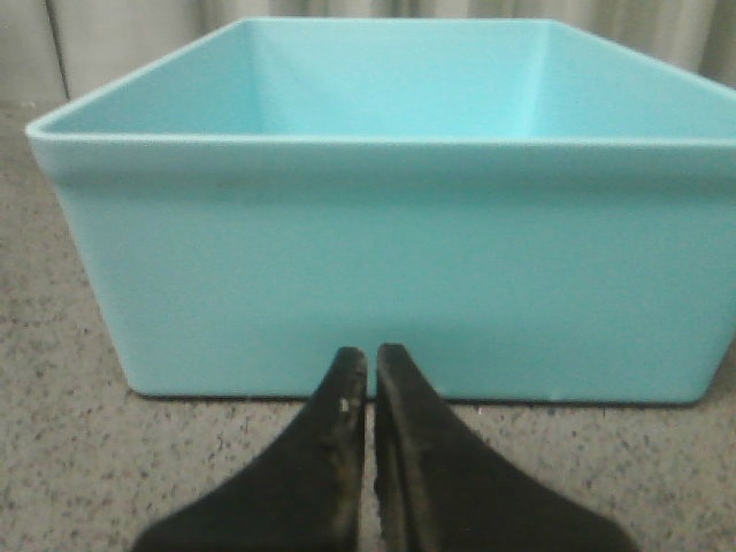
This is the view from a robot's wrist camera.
how much further does the gripper need to advance to be level with the box at (392, 252)
Measure in inches. Leave out the unit. 2.8
what in-plane offset gets the end effector aligned with the box at (392, 252) in the wrist cam view
Measure in inches. 0.4 right, then 0.4 up
